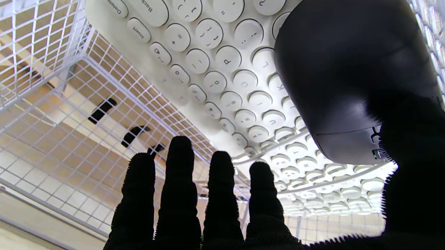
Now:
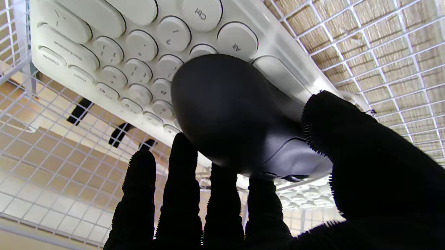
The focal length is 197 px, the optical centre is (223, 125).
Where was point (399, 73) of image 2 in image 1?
hidden
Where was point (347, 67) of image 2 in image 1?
hidden
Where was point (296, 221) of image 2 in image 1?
[291, 230]
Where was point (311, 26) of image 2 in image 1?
hidden
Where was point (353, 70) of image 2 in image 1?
hidden
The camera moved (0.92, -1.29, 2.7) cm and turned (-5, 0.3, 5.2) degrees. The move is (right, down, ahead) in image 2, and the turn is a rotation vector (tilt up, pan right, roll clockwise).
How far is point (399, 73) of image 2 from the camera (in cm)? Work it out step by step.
Match in image 1: hidden, so can't triangulate
Depth by eye ≈ 12.4 cm
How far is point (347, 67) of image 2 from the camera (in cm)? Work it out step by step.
Match in image 1: hidden, so can't triangulate
Depth by eye ≈ 13.2 cm
